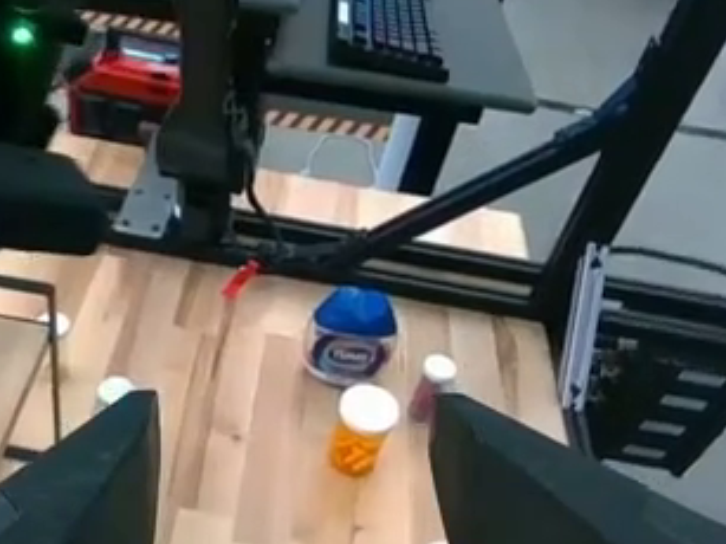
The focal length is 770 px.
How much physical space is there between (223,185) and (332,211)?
185mm

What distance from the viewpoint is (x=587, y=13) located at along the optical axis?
11.833 feet

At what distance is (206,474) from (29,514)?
546 millimetres

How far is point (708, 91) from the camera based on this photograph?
3.241 m

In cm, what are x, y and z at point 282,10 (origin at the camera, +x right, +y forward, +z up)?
(-10.0, 92.4, 31.4)

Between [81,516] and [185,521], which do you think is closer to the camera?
[81,516]

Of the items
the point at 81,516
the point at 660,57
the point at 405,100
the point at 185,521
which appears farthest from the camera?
the point at 405,100

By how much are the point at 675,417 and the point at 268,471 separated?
475mm

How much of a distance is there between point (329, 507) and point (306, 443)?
0.060 meters

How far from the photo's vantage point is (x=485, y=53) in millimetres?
1078

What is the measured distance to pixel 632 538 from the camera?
6.9cm

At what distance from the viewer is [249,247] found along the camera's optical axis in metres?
0.764

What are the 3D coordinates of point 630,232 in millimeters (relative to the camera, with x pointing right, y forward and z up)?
(760, 2399, 112)

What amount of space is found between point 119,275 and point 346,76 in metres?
0.413

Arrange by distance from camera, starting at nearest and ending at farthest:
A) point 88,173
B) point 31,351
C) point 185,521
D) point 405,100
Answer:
1. point 31,351
2. point 185,521
3. point 88,173
4. point 405,100

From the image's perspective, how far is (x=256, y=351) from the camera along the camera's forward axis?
2.268 feet

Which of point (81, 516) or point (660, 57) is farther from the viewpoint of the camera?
point (660, 57)

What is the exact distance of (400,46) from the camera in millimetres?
1001

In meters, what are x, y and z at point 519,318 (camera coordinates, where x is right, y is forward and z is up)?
(0.150, 0.802, -0.047)

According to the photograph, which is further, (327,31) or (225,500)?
(327,31)

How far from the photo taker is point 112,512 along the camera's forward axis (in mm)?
74

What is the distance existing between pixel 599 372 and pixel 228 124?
1.537 ft

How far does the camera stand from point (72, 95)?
179.2cm
